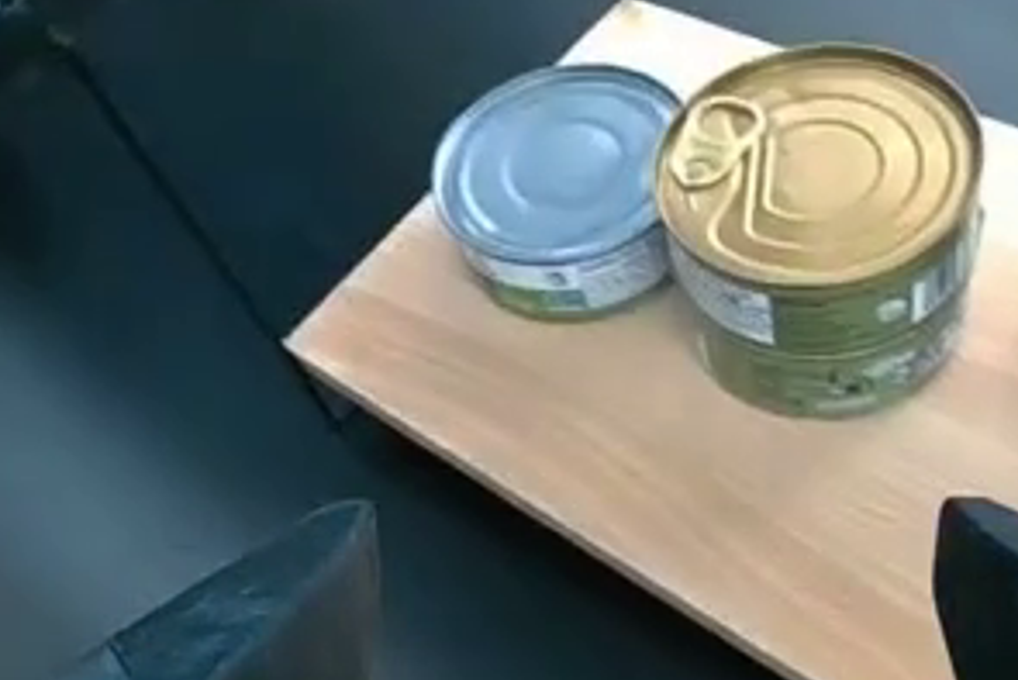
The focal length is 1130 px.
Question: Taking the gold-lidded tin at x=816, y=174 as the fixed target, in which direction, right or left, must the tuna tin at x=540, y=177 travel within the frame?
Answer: right

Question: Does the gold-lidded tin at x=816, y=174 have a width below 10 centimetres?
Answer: yes

